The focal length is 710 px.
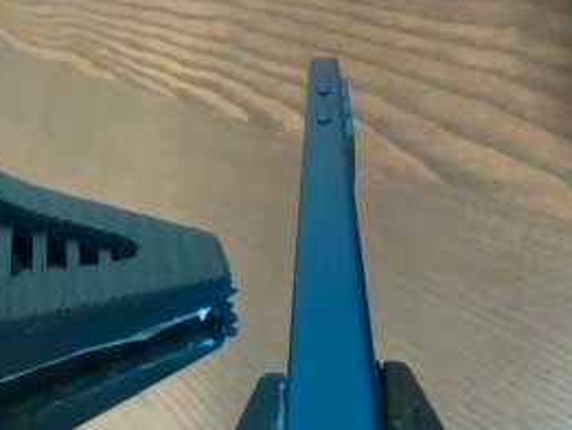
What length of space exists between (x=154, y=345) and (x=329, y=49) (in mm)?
279

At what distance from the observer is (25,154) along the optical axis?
60.4cm

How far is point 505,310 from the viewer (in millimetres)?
276

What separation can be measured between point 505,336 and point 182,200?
225mm

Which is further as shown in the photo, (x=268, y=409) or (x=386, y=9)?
(x=386, y=9)

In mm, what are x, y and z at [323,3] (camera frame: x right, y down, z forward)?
(20, -112, 371)

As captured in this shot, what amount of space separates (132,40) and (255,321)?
0.240 m

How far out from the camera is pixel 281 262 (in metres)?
0.367

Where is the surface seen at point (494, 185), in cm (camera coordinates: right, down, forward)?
(8.5, -1.2, 28.6)

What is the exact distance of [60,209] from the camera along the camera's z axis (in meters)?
0.111

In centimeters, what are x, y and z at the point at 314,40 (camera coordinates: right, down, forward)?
(1.5, -9.2, 37.1)

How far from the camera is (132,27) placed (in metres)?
0.508

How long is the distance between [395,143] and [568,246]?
9.5cm

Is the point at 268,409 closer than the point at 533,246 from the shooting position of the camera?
Yes

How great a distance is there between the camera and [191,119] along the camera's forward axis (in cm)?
44.0

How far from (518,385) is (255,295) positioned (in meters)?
0.152

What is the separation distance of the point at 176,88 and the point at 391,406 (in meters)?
0.398

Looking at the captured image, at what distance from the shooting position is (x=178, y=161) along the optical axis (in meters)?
0.444

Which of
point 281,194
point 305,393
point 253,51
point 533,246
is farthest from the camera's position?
point 253,51

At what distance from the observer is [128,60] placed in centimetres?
50.4

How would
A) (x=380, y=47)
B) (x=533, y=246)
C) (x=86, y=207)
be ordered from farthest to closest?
(x=380, y=47) → (x=533, y=246) → (x=86, y=207)

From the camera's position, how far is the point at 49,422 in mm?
96

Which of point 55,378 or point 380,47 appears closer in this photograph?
point 55,378
